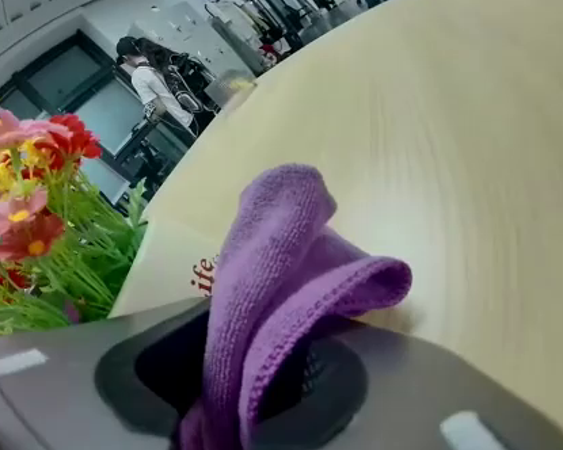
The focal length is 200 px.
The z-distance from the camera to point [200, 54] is 1.62 m.
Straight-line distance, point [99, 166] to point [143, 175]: 0.54 m.
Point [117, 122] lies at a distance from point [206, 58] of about 1.30 m.
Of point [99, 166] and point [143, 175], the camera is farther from point [143, 175].
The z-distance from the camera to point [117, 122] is 1.71 m.
